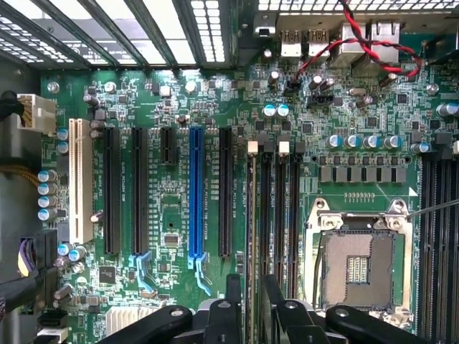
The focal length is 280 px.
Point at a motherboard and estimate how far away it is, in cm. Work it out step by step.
Location: (193, 177)
Edge pixels: (41, 201), (421, 198)
Size in pixels = √((421 - 41)² + (201 - 198)²) = 380 px
Physical size ≈ 27.2 cm
Distance from the camera = focal length × physical size / size in pixels = 280 × 27.2 / 380 = 20.0 cm
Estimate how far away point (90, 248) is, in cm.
20.9
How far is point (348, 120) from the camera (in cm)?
20.2
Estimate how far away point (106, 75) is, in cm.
20.5
